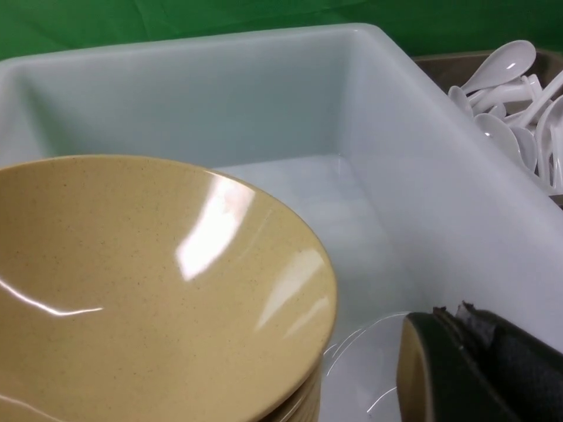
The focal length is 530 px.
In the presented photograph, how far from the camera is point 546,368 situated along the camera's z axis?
9.6cm

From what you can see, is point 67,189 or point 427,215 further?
point 427,215

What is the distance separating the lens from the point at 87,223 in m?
0.32

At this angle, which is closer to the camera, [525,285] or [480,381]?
[480,381]

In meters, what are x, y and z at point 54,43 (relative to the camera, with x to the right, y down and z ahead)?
(-0.236, -0.174, 0.540)

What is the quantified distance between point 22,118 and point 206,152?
0.638 feet

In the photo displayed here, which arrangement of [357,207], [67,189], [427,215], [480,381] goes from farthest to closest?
[357,207] > [427,215] > [67,189] > [480,381]

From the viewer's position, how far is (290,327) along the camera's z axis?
257mm

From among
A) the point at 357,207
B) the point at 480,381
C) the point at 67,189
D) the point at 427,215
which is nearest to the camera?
the point at 480,381

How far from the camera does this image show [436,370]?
0.311 ft

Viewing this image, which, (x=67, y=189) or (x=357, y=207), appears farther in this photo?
(x=357, y=207)

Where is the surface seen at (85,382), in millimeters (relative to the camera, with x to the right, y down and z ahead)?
(-104, 91, 276)

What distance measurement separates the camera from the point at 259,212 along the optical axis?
31.0 cm

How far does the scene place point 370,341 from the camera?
1.129ft

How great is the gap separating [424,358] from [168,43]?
1.656 feet

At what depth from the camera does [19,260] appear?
29.8 cm

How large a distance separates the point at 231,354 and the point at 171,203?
105 mm

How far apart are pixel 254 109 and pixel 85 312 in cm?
34.0

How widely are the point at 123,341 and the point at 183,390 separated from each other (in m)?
0.05

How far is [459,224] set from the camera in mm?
394

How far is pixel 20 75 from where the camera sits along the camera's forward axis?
513 millimetres

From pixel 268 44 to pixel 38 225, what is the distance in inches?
12.93

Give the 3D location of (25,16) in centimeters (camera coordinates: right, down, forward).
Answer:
(-25.6, -19.5, 51.9)
